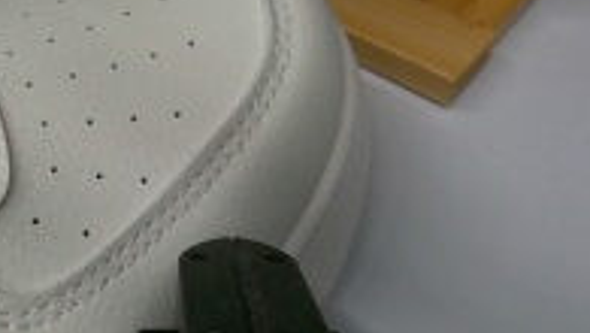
From the viewpoint of this photo, the point at (561,89) is 18 centimeters away.
Looking at the point at (500,25) and the point at (443,307), what sits nearer the lens is the point at (443,307).
The picture puts the point at (195,280) at a depth of 9 centimeters.
From the viewpoint of this photo, the point at (467,164) is 17 centimeters away.
From the camera's viewpoint, the closer of the point at (561,19) and the point at (455,189) is the point at (455,189).
As the crow flies, the point at (561,89) to the point at (467,164) is 3 centimeters.
